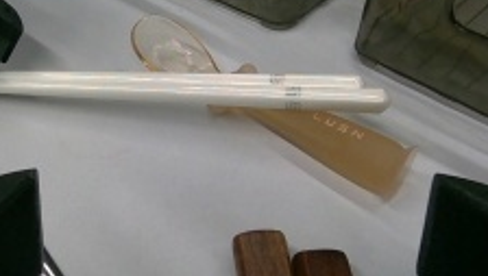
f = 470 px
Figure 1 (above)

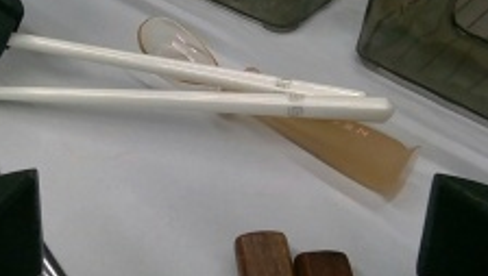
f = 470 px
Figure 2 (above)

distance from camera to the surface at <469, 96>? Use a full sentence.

The surface at <469, 96> appears at a camera distance of 19.4 cm.

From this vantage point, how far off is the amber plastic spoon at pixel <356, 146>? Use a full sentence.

The range from the camera to the amber plastic spoon at pixel <356, 146> is 17.1 cm.

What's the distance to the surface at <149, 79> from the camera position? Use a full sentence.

The z-distance from the camera to the surface at <149, 79> is 21.2 cm.

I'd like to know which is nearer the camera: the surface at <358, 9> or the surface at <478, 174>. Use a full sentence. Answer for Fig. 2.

Checking the surface at <358, 9> against the surface at <478, 174>, the one with less depth is the surface at <478, 174>.

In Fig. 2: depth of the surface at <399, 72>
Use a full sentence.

The camera sees the surface at <399, 72> at a depth of 20.9 cm.

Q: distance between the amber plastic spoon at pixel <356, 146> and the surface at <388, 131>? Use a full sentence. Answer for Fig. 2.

The real-world distance between the amber plastic spoon at pixel <356, 146> and the surface at <388, 131> is approximately 2.9 cm.

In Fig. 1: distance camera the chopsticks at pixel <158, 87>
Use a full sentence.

The chopsticks at pixel <158, 87> has a depth from the camera of 18.2 cm.

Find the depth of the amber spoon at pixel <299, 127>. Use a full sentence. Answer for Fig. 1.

The amber spoon at pixel <299, 127> appears at a camera distance of 17.9 cm.

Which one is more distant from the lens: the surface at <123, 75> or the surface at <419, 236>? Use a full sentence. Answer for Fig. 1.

Between the surface at <419, 236> and the surface at <123, 75>, the one that lies farther from the camera is the surface at <123, 75>.

